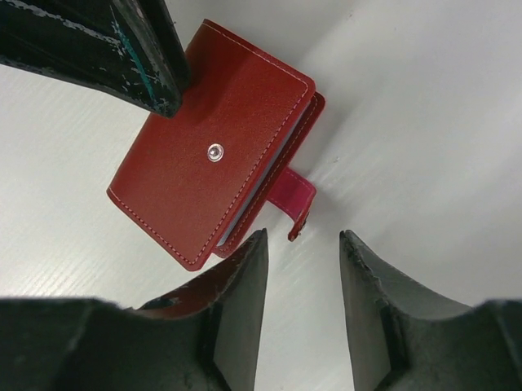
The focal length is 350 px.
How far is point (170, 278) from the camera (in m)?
0.204
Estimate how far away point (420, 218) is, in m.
0.186
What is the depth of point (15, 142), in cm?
21.0
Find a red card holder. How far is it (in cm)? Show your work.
Location: (201, 173)
Endpoints: (175, 258), (286, 65)
Apparent size = √((286 - 175)² + (258 - 65)²) = 223 px
Real size ≈ 10.4 cm
Depth = focal length × real size / apparent size = 350 × 10.4 / 223 = 16.3 cm
